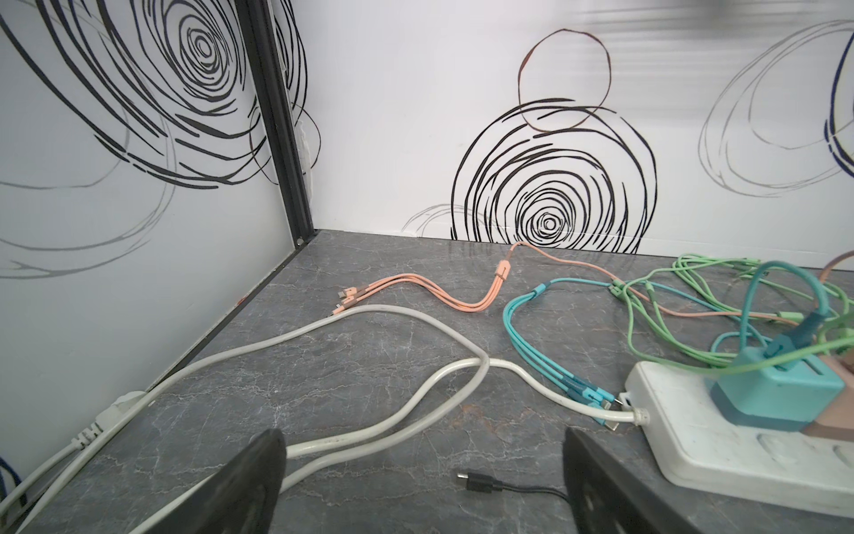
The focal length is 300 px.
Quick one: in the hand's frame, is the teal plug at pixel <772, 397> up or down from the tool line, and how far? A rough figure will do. Go 6 cm down.
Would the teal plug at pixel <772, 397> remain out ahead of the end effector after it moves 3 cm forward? Yes
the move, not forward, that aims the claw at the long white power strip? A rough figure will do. I'd say 18 cm right and 9 cm down.
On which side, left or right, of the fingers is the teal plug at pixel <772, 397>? Right, I think.
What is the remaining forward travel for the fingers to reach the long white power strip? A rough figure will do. Roughly 5 cm ahead of the tips.
